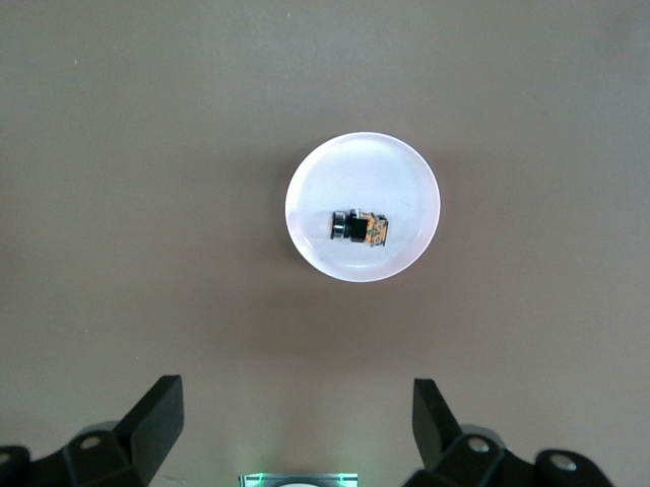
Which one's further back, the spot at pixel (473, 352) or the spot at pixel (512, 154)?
the spot at pixel (473, 352)
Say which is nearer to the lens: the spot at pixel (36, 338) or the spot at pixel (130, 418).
the spot at pixel (130, 418)
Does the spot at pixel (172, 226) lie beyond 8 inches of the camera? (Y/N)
Y
